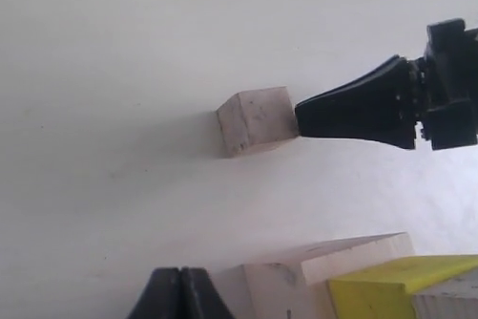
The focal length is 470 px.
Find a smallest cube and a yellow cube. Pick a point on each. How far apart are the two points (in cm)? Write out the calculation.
Smallest cube: at (256, 118), depth ~ 32.4 cm
Yellow cube: at (373, 297), depth ~ 23.6 cm
Difference across the image ~ 11.0 cm
Depth difference = 32.4 - 23.6 = 8.8 cm
Distance = sqrt(difference across the image**2 + depth difference**2) = sqrt(11.0**2 + 8.8**2) = 14.1 cm
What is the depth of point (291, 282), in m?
0.281
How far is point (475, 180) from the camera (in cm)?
42.4
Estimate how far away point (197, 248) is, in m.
0.334
